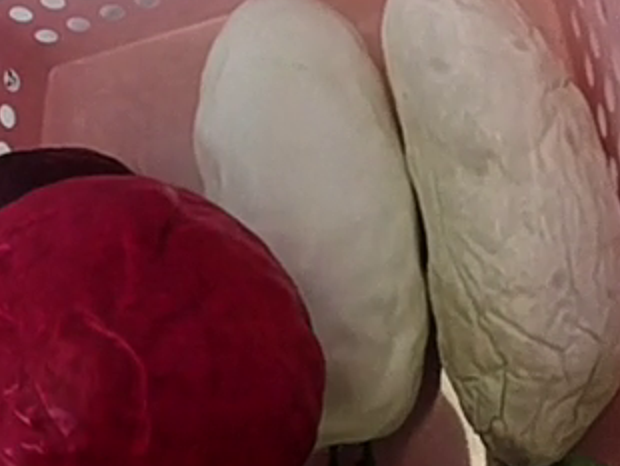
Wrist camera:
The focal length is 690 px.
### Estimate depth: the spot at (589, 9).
154 millimeters

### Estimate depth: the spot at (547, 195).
139 millimeters

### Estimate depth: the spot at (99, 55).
249 millimeters

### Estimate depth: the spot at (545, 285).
137 millimeters

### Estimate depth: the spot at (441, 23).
152 millimeters

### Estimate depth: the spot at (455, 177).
146 millimeters

